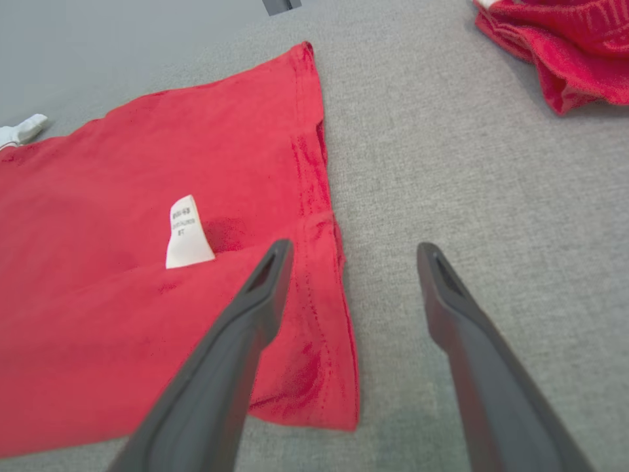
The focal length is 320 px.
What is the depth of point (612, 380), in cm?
10.5
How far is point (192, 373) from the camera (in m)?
0.062
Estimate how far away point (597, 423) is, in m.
0.101
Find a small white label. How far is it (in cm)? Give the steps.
Pixel: (185, 233)
Edge pixels: (175, 202), (191, 264)
Size in pixels = sqrt((191 - 175)**2 + (264 - 202)**2) = 64 px
Physical size ~ 3.1 cm
Distance = focal length * physical size / size in pixels = 320 * 3.1 / 64 = 15.5 cm
